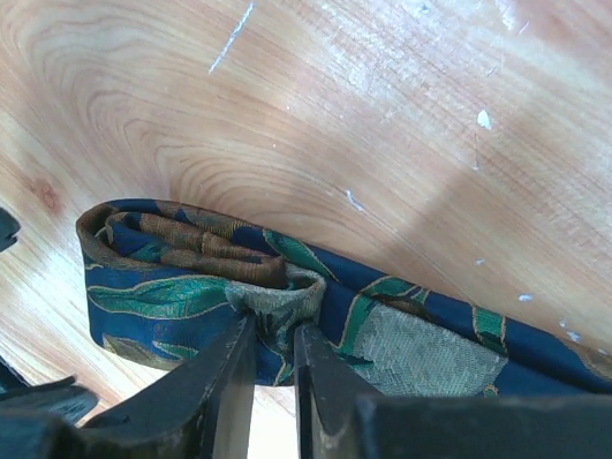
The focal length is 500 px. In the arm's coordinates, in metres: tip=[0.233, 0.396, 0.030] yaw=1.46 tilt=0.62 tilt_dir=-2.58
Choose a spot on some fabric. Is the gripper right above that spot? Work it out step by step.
Fabric: pixel (184, 265)
Where the gripper would land: (273, 325)
Error right in the picture ≈ -0.022 m
Error up in the picture ≈ 0.020 m
Picture right, in the arm's axes = (cos(yaw), sin(yaw)) = (cos(1.46), sin(1.46)) = (0.111, 0.994)
Picture up, in the arm's axes = (-sin(yaw), cos(yaw)) = (-0.994, 0.111)
Move = error right × picture right + error up × picture up = -0.022 × (0.111, 0.994) + 0.020 × (-0.994, 0.111) = (-0.022, -0.020) m
Target = tip + move = (0.233, 0.396) + (-0.022, -0.020) = (0.211, 0.376) m
Distance to move = √((-0.022)² + (-0.020)²) = 0.030 m
Lined up (within 0.02 m)? 0.030 ≥ 0.02, so no
